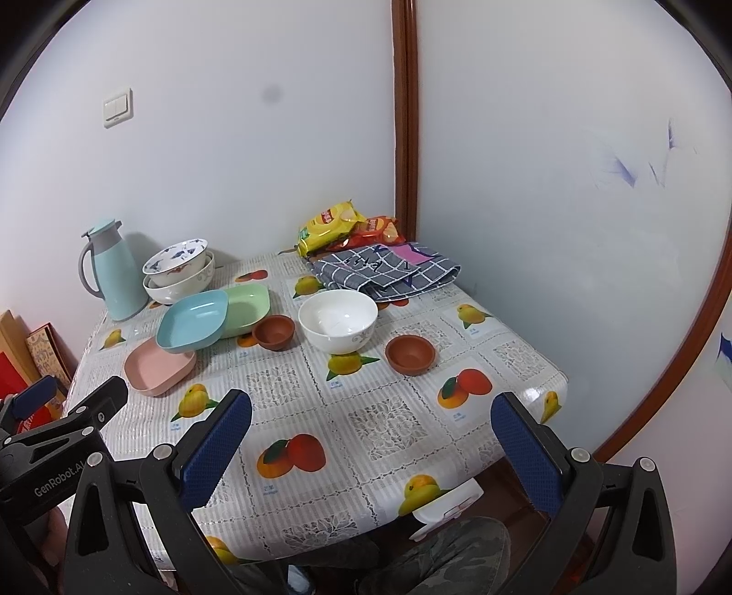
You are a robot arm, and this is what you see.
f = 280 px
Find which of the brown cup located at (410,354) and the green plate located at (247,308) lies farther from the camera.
the green plate

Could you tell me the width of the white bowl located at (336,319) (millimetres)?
115 mm

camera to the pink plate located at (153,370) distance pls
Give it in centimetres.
37.8 cm

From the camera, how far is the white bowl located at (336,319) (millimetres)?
473 mm

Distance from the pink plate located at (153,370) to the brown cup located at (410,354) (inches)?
17.5 in

